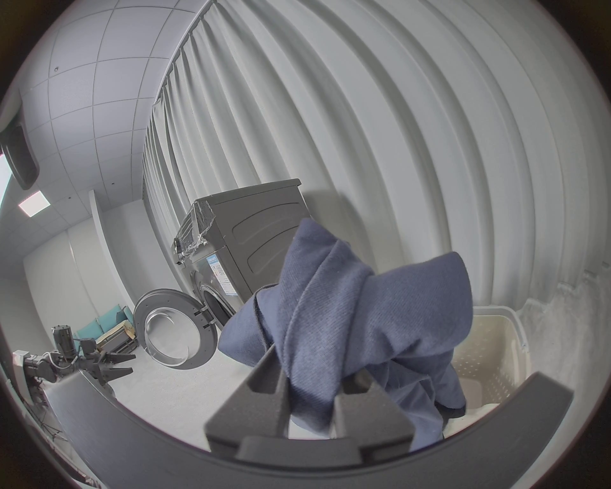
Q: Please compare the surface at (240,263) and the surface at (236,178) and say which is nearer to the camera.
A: the surface at (240,263)
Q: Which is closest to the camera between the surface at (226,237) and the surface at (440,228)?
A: the surface at (226,237)
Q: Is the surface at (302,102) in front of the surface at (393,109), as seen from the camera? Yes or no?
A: no
